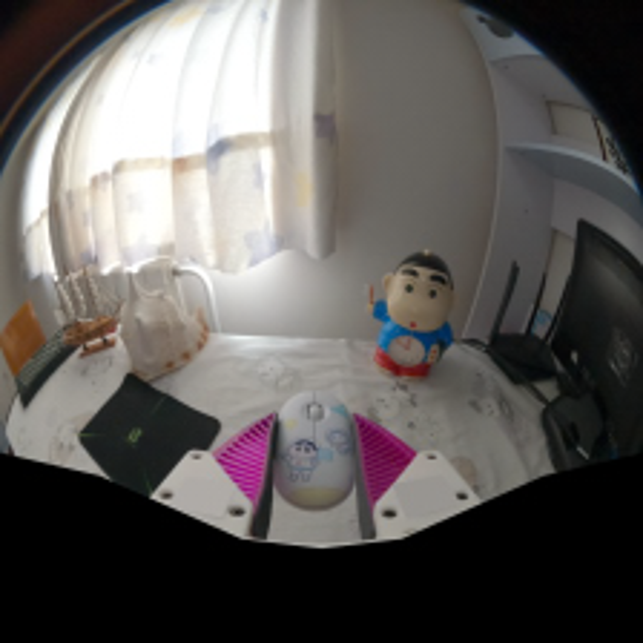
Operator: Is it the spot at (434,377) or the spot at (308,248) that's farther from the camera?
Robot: the spot at (308,248)
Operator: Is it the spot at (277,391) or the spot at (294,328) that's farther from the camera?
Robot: the spot at (294,328)
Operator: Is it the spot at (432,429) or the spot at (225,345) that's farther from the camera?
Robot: the spot at (225,345)
